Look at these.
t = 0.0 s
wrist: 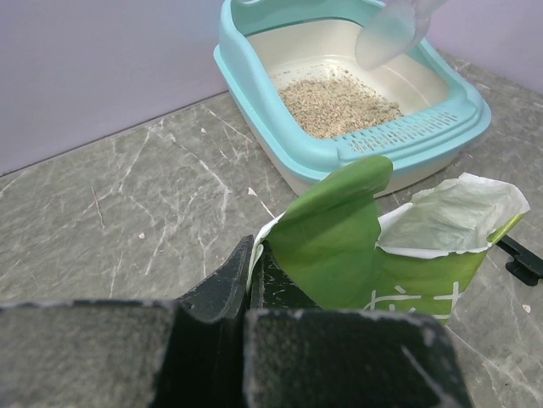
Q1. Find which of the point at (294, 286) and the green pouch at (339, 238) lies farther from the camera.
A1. It's the green pouch at (339, 238).

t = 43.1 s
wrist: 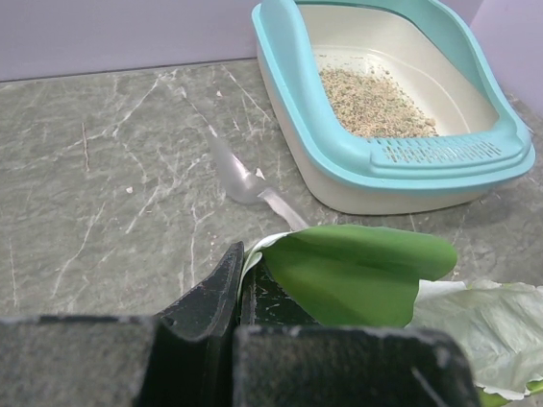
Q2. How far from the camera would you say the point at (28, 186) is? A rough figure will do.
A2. I'd say 47 cm.

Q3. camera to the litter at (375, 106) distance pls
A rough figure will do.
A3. It's 64 cm away.

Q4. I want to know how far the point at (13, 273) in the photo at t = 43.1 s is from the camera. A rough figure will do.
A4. It's 39 cm away.

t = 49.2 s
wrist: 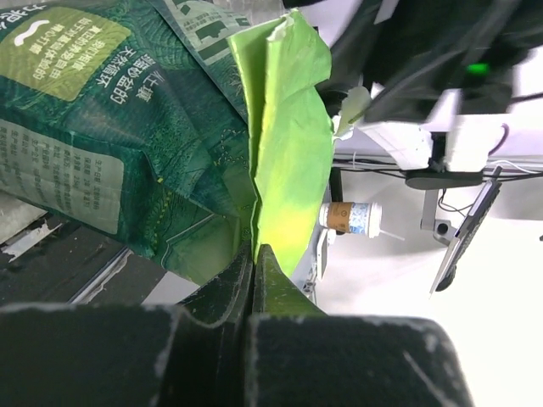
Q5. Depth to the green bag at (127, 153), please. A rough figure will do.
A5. Roughly 14 cm.

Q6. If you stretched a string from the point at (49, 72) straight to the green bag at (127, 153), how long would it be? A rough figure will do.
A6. Somewhere around 5 cm.

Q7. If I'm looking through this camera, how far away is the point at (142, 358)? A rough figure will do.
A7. I'd say 3 cm.

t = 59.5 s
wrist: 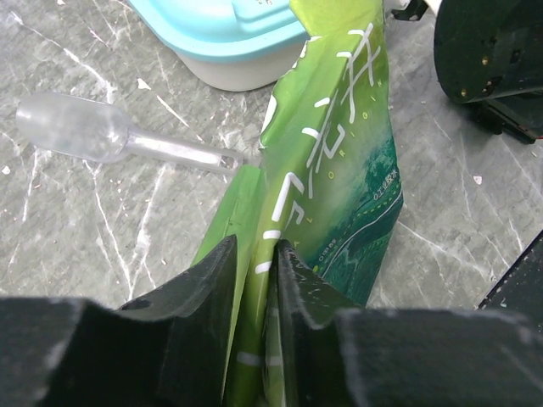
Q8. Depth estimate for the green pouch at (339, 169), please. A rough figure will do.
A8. It's about 18 cm away.

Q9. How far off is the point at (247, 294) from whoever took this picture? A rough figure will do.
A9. I'd say 12 cm.

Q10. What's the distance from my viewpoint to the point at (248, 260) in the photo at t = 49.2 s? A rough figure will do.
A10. That's 11 cm.

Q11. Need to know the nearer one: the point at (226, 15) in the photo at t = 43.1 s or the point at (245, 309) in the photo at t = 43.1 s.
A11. I'd say the point at (245, 309) in the photo at t = 43.1 s.

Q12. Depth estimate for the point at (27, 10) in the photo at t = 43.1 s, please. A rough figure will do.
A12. That's 56 cm.

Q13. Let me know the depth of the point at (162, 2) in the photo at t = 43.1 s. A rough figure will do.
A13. I'd say 62 cm.

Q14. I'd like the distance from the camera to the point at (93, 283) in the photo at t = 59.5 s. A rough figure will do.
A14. Estimated at 32 cm.

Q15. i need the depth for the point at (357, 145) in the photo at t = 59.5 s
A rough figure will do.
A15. Its depth is about 19 cm.

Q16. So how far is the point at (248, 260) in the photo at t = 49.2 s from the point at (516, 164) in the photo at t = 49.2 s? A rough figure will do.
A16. Somewhere around 74 cm.

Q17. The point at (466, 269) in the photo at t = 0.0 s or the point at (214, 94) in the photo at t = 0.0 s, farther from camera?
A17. I think the point at (214, 94) in the photo at t = 0.0 s.

